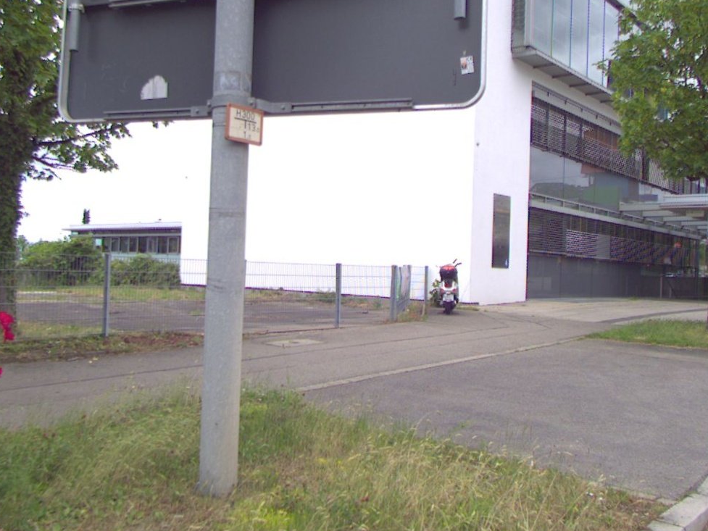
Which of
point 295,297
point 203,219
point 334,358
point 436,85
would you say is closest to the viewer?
point 436,85

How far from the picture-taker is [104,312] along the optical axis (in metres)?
9.45

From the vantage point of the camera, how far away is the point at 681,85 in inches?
520

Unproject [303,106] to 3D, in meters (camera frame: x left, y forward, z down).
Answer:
(0.29, 4.15, -0.88)

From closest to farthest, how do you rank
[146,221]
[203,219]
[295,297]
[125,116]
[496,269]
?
1. [125,116]
2. [496,269]
3. [295,297]
4. [203,219]
5. [146,221]

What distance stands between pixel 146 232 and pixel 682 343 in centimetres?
4845

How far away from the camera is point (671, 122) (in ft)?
43.4

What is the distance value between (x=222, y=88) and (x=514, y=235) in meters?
18.0

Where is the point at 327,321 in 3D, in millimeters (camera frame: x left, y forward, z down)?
(573, 14783, 1095)

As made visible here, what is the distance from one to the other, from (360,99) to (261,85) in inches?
26.0

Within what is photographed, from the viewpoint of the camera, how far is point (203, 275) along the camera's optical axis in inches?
1080

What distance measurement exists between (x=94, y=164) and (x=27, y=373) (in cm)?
400

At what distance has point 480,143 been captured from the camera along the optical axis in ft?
64.4

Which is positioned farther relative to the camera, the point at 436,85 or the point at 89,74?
the point at 89,74

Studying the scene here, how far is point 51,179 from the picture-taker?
36.2ft

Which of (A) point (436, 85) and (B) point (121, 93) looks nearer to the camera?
(A) point (436, 85)

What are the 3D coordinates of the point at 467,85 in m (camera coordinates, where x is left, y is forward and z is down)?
(-0.62, 4.00, -0.96)

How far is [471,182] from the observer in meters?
19.5

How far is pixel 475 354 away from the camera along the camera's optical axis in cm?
1034

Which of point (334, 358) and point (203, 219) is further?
point (203, 219)

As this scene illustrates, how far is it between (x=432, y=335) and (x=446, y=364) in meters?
2.80

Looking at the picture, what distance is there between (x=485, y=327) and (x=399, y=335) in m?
2.38

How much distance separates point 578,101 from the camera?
24.6 meters
